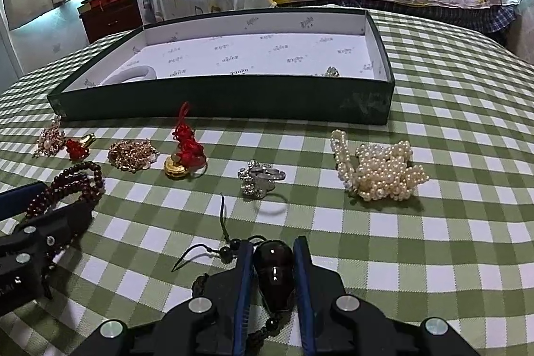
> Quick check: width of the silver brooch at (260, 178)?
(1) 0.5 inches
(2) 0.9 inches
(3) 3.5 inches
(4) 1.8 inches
2
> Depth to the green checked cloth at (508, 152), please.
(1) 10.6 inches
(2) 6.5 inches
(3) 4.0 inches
2
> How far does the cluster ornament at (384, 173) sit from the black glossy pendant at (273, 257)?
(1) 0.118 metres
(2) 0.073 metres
2
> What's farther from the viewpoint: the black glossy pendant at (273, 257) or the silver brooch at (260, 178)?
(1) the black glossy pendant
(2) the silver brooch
2
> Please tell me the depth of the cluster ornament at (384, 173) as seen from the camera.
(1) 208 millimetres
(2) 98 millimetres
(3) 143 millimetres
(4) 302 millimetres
3
